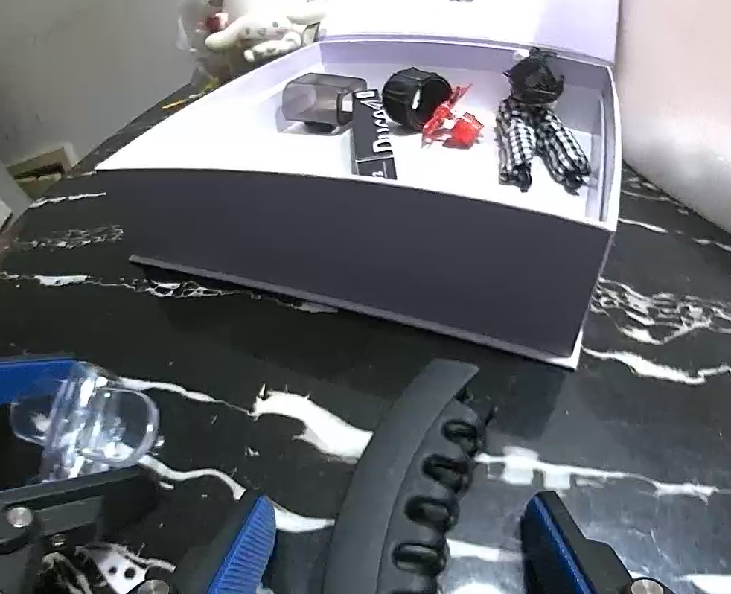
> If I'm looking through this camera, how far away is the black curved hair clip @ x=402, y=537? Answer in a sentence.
As far as I can tell, the black curved hair clip @ x=402, y=537 is 9.8cm from the camera.
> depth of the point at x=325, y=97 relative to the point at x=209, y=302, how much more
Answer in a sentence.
Subtracting the depth of the point at x=209, y=302 from that of the point at x=325, y=97 gives 9.3cm.
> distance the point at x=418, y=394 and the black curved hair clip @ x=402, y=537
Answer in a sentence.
The straight-line distance between the point at x=418, y=394 and the black curved hair clip @ x=402, y=537 is 4.2cm.
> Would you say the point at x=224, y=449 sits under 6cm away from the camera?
No
